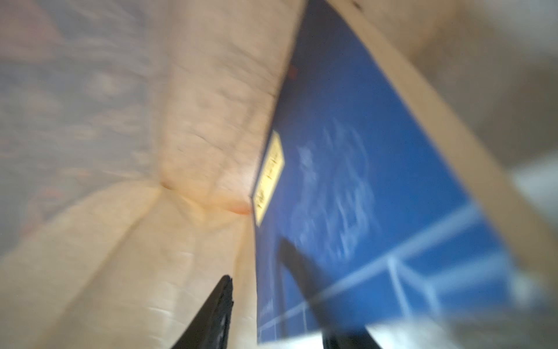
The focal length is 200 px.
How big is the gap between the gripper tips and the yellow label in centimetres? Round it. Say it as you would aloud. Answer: eight centimetres
